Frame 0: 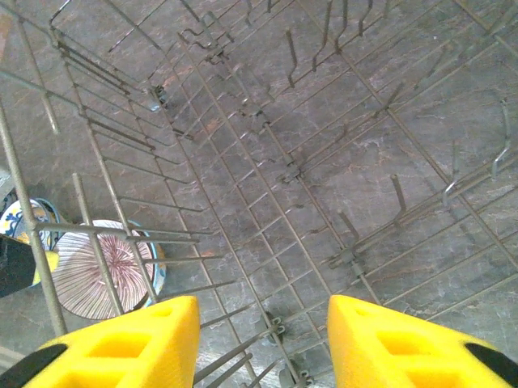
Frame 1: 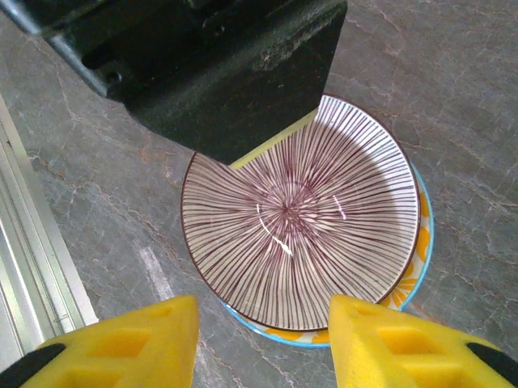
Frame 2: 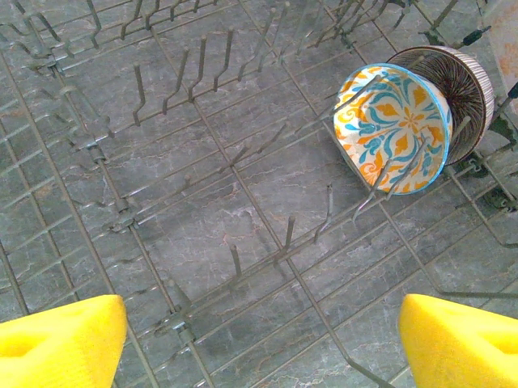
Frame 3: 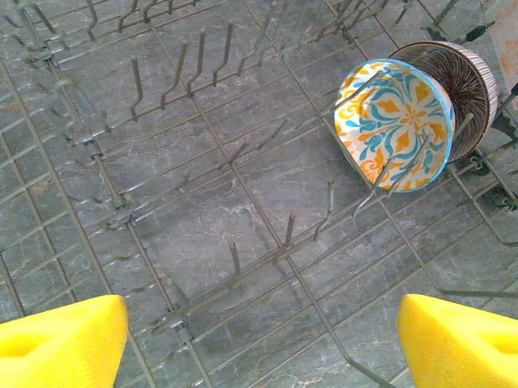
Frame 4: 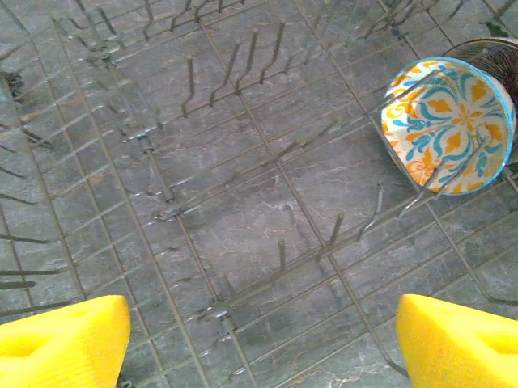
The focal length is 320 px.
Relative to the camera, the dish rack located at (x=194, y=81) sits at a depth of 0.374 metres.
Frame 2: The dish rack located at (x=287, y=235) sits 0.324 metres from the camera.
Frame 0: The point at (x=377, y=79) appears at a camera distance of 0.350 metres.
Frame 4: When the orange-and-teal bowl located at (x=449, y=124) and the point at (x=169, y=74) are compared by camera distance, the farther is the point at (x=169, y=74).
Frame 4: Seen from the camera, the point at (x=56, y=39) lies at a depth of 0.387 metres.
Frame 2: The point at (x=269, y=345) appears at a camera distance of 0.298 metres.
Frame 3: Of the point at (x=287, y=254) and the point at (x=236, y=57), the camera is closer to the point at (x=287, y=254).
